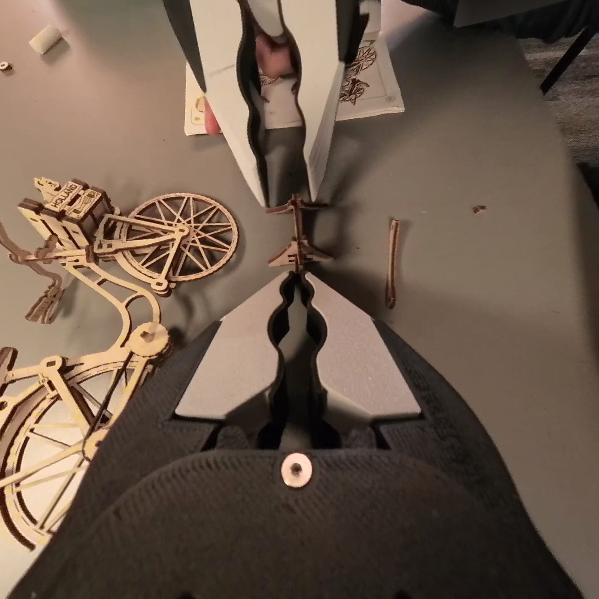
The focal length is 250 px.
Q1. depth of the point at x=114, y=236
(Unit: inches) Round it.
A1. 6 in

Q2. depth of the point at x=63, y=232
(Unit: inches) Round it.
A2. 5 in

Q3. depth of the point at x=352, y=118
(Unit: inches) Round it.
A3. 7 in

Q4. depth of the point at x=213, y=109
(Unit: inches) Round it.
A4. 5 in

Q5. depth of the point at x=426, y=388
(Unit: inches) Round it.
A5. 3 in

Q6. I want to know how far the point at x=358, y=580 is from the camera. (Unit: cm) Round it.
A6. 4 cm

